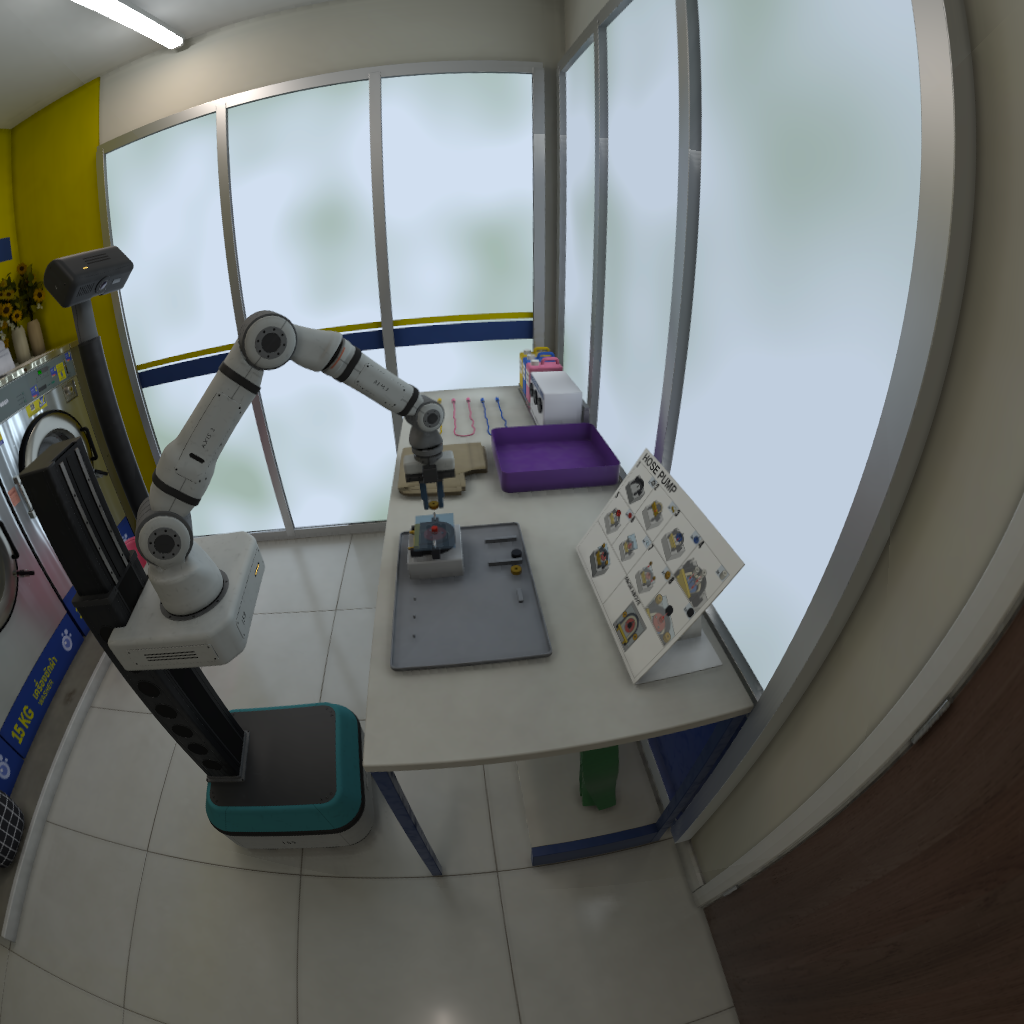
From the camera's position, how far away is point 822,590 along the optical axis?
59.4 centimetres

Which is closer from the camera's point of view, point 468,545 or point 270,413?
point 468,545

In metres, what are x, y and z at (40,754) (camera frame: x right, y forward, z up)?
(-1.965, 1.120, -1.011)

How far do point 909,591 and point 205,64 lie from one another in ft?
9.561

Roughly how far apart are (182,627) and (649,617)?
88.5 cm

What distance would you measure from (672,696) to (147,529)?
984 millimetres

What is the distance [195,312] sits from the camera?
1.802 meters

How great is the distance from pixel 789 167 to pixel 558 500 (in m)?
1.022

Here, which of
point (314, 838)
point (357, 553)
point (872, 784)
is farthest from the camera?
point (357, 553)

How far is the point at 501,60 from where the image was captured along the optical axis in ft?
4.573

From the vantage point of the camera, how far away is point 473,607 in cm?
100.1

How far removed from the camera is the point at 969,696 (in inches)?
13.91

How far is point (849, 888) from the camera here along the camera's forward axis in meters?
0.480

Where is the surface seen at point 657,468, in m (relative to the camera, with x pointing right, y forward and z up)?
(0.308, 0.984, 0.092)

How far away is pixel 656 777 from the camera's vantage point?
49.89 inches

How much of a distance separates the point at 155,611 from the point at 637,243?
4.853ft

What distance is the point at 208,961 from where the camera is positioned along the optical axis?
752 millimetres

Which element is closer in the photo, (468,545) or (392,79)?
(468,545)

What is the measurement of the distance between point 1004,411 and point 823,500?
329 millimetres

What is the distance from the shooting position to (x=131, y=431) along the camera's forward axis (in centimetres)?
204.3

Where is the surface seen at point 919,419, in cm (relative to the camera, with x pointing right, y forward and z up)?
(47.0, 40.8, 10.7)

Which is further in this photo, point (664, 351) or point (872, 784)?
point (664, 351)

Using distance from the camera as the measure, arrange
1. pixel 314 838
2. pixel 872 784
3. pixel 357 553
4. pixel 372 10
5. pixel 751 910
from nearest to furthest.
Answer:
1. pixel 872 784
2. pixel 751 910
3. pixel 314 838
4. pixel 372 10
5. pixel 357 553
